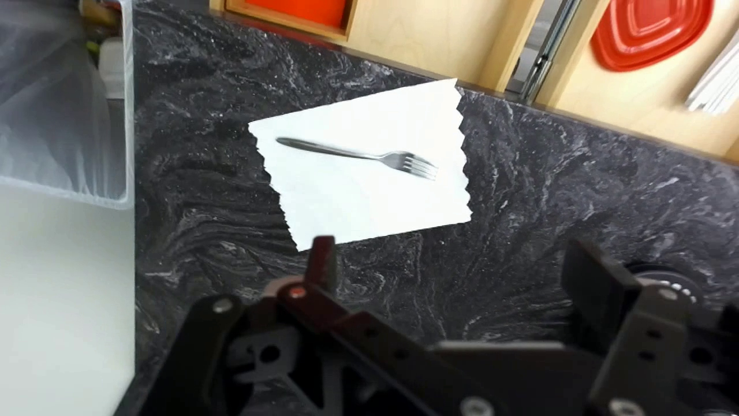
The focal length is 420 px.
**Question:** Between the lined bin and the red lid, which is at greater depth?
A) the red lid
B) the lined bin
**Answer:** B

**Question:** Do you know how wide the white paper napkin is?
A) 24.4 cm
B) 12.9 cm
**Answer:** A

**Question:** Guess how far the dark marbled counter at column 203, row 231 is from the lens.
A) 100.7 cm
B) 175.0 cm
C) 57.9 cm
**Answer:** C

